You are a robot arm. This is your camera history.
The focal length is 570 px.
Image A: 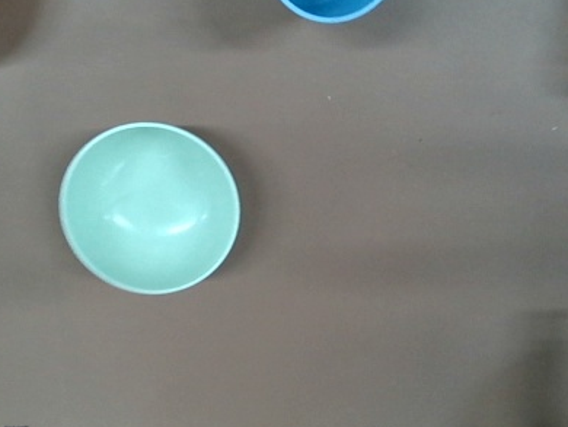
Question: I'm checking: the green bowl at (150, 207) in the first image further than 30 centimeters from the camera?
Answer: yes

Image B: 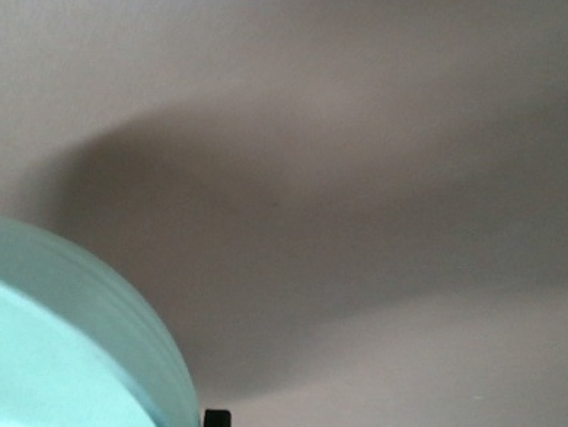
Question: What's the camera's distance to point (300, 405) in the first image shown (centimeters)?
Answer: 54.6

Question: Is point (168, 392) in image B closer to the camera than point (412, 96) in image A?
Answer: yes

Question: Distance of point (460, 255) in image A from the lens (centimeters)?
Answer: 51.4

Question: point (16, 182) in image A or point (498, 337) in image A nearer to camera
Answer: point (16, 182) in image A

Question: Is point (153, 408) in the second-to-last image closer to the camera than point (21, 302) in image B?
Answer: no

